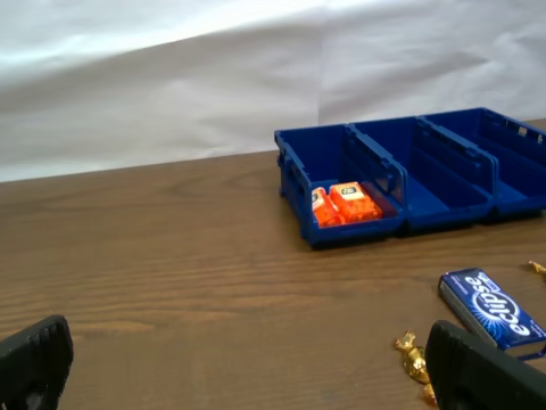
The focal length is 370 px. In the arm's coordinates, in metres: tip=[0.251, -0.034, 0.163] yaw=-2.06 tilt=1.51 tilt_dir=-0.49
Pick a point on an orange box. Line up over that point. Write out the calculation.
Orange box: pixel (358, 210)
Where the gripper would land: below the image
Error right in the image ≈ 0.103 m
Error up in the image ≈ 0.283 m
Image right, in the arm's axes = (cos(yaw), sin(yaw)) = (cos(-2.06), sin(-2.06)) = (-0.470, -0.883)
Image up, in the arm's axes = (-sin(yaw), cos(yaw)) = (0.883, -0.470)
Move = error right × image right + error up × image up = 0.103 × (-0.470, -0.883) + 0.283 × (0.883, -0.470) = (0.201, -0.224) m
New position = tip + move = (0.251, -0.034) + (0.201, -0.224) = (0.452, -0.258) m
Length of the move = √(0.201² + (-0.224)²) = 0.301 m
Lined up before moving (within 0.02 m)? 0.301 ≥ 0.02, so no
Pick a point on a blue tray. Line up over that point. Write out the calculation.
Blue tray: pixel (455, 169)
Where the gripper would land: below the image
Error right in the image ≈ 0.225 m
Error up in the image ≈ 0.342 m
Image right, in the arm's axes = (cos(yaw), sin(yaw)) = (cos(-2.06), sin(-2.06)) = (-0.470, -0.883)
Image up, in the arm's axes = (-sin(yaw), cos(yaw)) = (0.883, -0.470)
Move = error right × image right + error up × image up = 0.225 × (-0.470, -0.883) + 0.342 × (0.883, -0.470) = (0.196, -0.359) m
New position = tip + move = (0.251, -0.034) + (0.196, -0.359) = (0.447, -0.393) m
Length of the move = √(0.196² + (-0.359)²) = 0.409 m
Lined up before moving (within 0.02 m)? 0.409 ≥ 0.02, so no
